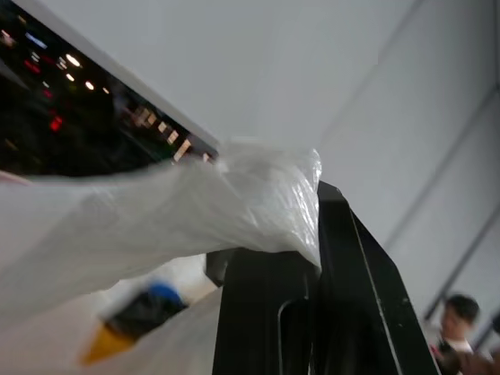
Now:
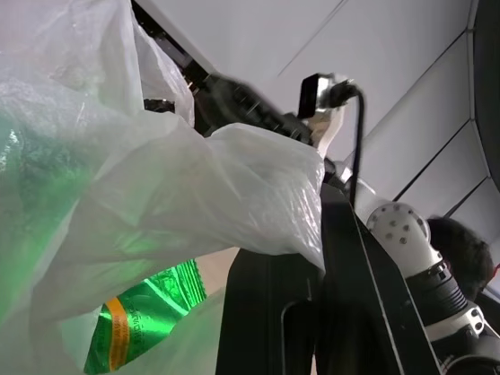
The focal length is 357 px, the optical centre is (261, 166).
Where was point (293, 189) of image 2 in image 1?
moved
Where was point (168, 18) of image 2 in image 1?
[192, 121]
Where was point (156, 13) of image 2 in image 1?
[180, 117]
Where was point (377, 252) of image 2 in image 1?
on the gripper
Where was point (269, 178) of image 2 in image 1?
moved
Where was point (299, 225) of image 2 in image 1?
moved
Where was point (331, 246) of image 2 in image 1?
on the gripper
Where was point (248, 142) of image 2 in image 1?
moved
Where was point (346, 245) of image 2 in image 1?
on the gripper
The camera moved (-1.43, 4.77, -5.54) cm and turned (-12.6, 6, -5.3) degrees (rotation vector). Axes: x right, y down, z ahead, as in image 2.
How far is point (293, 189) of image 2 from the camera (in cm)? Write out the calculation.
Same point in image 1: it moved, so can't triangulate
Depth by eye ≈ 6.7 cm
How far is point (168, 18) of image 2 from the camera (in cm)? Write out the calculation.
Same point in image 1: (192, 121)
Lens distortion: small
Without the rotation = (192, 121) rotated by (12.6, -6, 5.3) degrees = (156, 26)
Parallax in x = 156 - 168 = -12 px
Pixels from centre = 156 - 261 = -105 px
Depth = (focal length * move right - pixels from centre * move ahead) / parallax = (357 * (-1.43) - (-105) * (-5.54)) / (-12) = (-510.51 - 581.7) / (-12) = -1092.21 / (-12) = 91.0 cm
